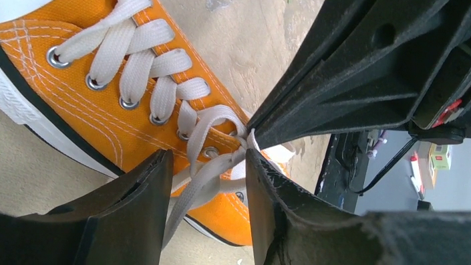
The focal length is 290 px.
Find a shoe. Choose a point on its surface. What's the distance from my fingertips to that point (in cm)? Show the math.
Where the fingertips would meet: at (208, 156), depth ≈ 14.8 cm
Shoe: at (76, 52), depth ≈ 11.3 cm
Ahead = object depth - fingertip depth = 11.3 - 14.8 = -3.5 cm
Right of the fingertips ≈ -5.1 cm
Down from the fingertips ≈ -4.7 cm
Total distance = √(ahead² + right² + down²) = √((-3.5)² + (-5.1)² + (-4.7)²) = 7.8 cm
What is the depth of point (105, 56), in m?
0.119
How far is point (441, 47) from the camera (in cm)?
10.6
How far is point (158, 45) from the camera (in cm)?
13.2
